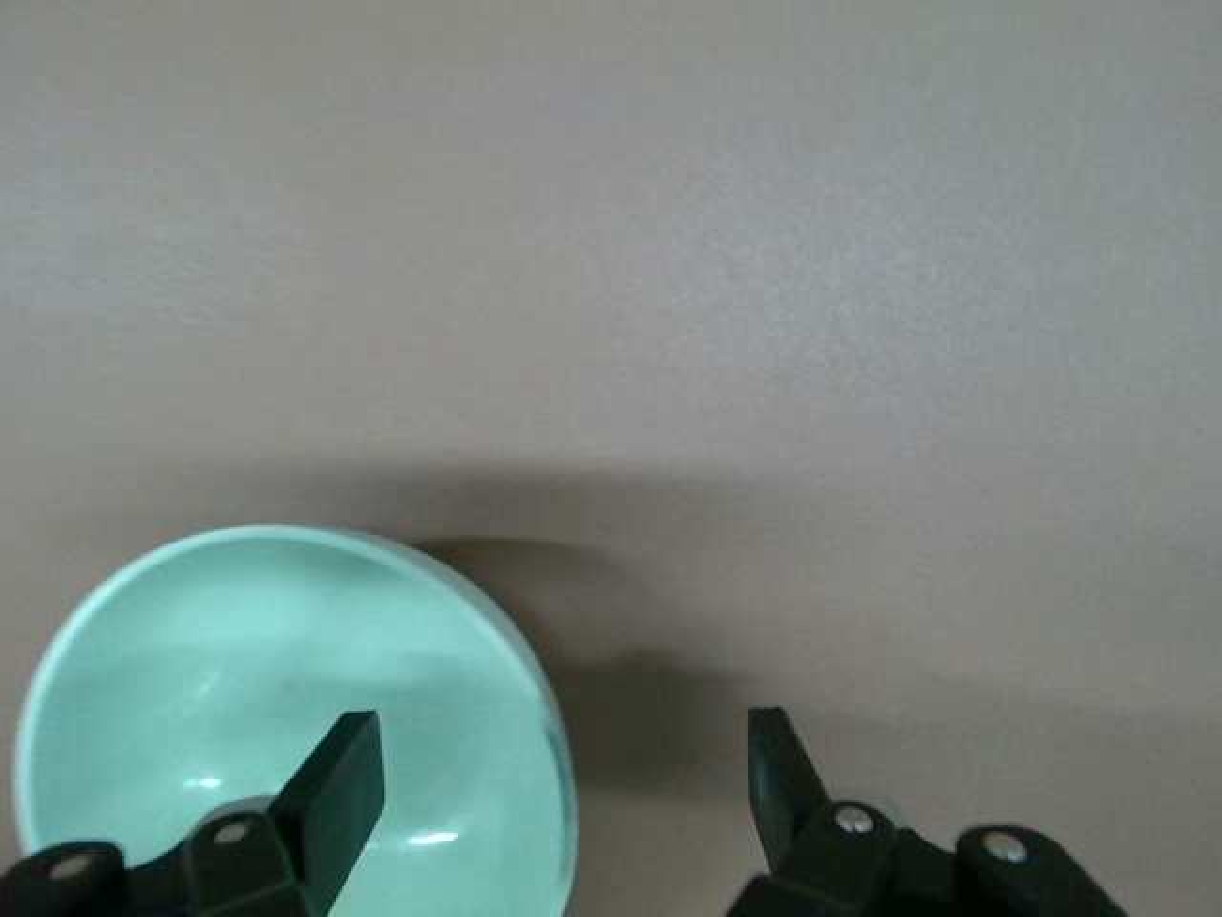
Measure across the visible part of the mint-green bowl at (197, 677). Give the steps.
Actual size ~ 13.1 cm
Edge pixels: (43, 660), (572, 771)
Apparent size = sqrt((572 - 43)**2 + (771 - 660)**2) = 541 px
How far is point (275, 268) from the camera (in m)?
0.209
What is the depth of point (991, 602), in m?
0.201
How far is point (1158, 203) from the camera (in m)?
0.188
